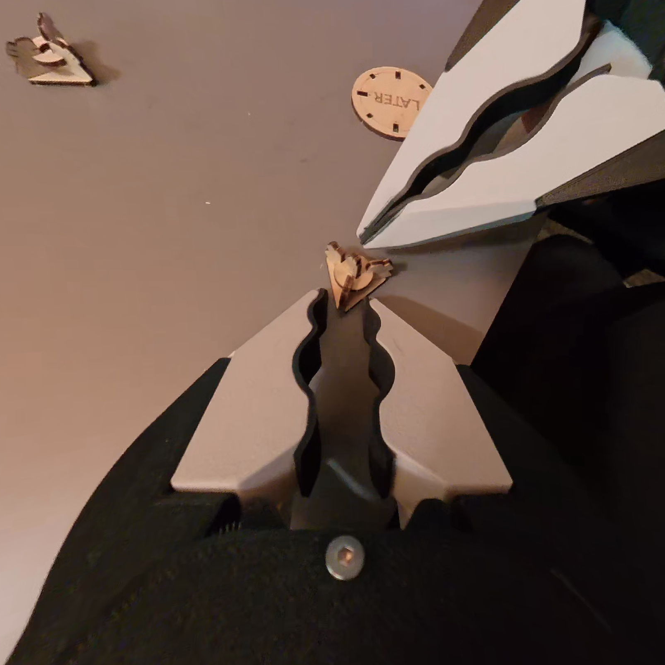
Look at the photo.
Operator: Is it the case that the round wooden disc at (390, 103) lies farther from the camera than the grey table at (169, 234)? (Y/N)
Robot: Y
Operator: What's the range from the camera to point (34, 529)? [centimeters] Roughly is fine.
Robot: 12 centimeters
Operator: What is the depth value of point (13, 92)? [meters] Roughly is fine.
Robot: 0.17 meters
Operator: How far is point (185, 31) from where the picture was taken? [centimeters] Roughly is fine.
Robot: 19 centimeters
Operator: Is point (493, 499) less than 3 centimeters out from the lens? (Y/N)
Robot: N
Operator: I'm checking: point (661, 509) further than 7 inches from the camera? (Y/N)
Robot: N
